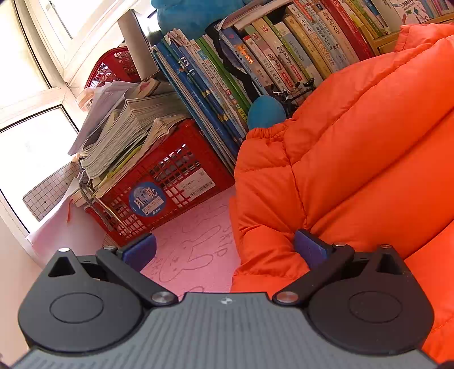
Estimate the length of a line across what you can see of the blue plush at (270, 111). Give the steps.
Real size ≈ 5.7 cm
Edges: (248, 113), (284, 110)
Size in pixels = √((284 − 248)² + (113 − 110)²) = 36 px
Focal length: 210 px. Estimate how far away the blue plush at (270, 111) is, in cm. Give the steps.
Distance = focal length × real size / size in pixels = 210 × 5.7 / 36 = 33.2 cm
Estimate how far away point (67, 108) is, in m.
0.543
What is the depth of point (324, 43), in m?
0.296
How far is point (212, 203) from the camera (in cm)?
36.3
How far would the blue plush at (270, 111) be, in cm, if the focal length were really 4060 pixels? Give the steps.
Distance = focal length × real size / size in pixels = 4060 × 5.7 / 36 = 642.8 cm
